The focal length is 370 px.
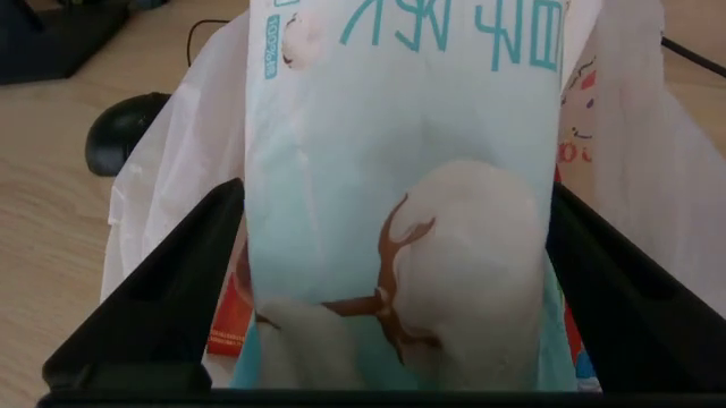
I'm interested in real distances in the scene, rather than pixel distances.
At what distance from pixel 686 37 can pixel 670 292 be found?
336 millimetres

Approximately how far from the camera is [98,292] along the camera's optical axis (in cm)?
20.7

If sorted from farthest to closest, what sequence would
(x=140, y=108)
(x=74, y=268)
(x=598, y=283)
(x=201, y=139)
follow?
(x=140, y=108)
(x=74, y=268)
(x=201, y=139)
(x=598, y=283)

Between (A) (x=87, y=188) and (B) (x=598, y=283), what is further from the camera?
(A) (x=87, y=188)

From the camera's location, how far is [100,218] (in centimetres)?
24.7

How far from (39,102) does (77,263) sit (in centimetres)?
24.0

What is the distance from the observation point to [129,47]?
16.66 inches

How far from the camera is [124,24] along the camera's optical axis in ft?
1.533

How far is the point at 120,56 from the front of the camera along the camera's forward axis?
410 mm

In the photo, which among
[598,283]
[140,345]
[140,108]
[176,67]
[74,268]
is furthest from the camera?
[176,67]

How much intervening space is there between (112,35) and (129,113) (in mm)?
254

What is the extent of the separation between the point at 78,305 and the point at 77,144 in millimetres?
169

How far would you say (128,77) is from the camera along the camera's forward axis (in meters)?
0.374

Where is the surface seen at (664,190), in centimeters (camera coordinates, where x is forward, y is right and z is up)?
(20.8, 16.9, 0.7)

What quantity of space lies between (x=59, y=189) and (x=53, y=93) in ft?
0.543

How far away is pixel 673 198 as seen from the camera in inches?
8.06

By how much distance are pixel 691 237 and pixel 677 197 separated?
0.027 metres

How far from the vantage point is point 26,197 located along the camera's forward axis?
0.883 feet

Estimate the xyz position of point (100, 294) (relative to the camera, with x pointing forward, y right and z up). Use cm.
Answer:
(20.6, -14.6, -5.1)

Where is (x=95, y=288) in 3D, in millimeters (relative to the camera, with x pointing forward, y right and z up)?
(209, -150, -48)

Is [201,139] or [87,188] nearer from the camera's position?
[201,139]

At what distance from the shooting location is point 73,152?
11.84 inches

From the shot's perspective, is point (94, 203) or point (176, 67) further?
point (176, 67)
